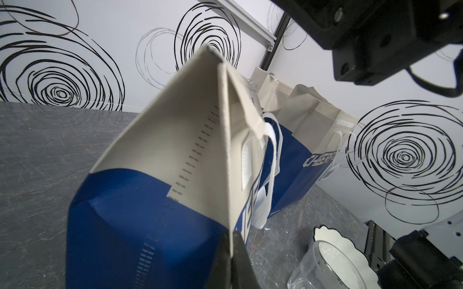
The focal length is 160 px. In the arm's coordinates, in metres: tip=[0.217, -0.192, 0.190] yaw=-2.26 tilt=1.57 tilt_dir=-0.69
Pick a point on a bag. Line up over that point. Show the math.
Bag: pixel (316, 125)
Going straight down, the gripper lands at: (230, 237)
Gap right in the picture ≈ 0.160 m
Gap up in the picture ≈ 0.230 m
Picture right, in the arm's axes = (cos(yaw), sin(yaw)) = (cos(-2.26), sin(-2.26)) = (-0.636, -0.772)
Picture up, in the arm's axes = (-sin(yaw), cos(yaw)) = (0.772, -0.636)
Move = gap right * picture right + gap up * picture up = 0.160 * (-0.636, -0.772) + 0.230 * (0.772, -0.636) = (0.076, -0.270) m
New position = tip + move = (0.217, -0.192) + (0.076, -0.270) = (0.293, -0.462) m
Distance to move = sqrt(0.076^2 + (-0.270)^2) = 0.280 m
Lined up to begin with (within 0.02 m)? 0.280 >= 0.02, so no
